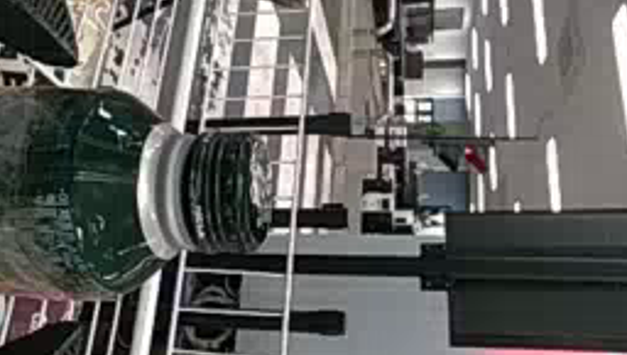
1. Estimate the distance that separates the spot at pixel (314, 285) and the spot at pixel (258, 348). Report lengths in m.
0.322 m
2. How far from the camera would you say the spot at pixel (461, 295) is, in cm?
123.6 cm
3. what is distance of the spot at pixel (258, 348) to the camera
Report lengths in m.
1.988 m
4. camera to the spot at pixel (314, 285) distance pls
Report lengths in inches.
81.5 in
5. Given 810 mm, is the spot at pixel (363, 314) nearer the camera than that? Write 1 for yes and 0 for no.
0
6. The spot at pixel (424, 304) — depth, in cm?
195.4 cm
